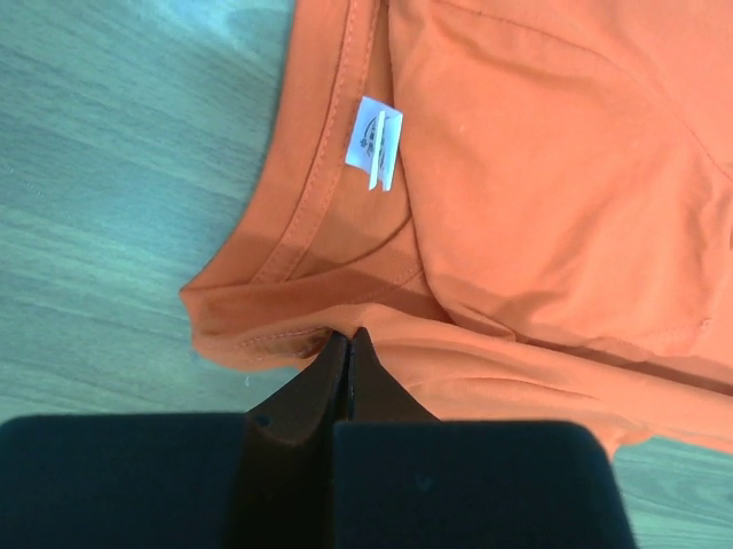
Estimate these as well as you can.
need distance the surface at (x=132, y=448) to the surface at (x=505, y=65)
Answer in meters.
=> Close to 0.178 meters.
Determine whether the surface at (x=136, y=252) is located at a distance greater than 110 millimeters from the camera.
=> Yes.
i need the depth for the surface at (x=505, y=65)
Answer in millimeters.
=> About 168 millimeters.
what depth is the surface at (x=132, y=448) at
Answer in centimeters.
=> 3.2 centimeters, roughly.
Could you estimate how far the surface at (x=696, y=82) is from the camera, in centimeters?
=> Close to 18.9 centimeters.
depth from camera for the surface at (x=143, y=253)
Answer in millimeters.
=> It's about 174 millimeters away.
